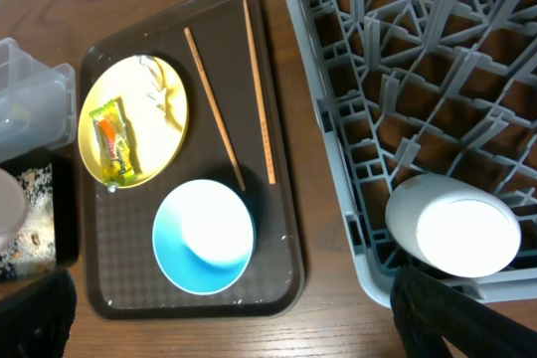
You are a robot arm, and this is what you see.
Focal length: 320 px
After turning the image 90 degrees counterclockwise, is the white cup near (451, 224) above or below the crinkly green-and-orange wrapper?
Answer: above
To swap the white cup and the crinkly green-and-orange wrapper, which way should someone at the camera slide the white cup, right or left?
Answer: left
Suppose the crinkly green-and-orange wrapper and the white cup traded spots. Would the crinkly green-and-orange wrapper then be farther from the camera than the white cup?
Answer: no
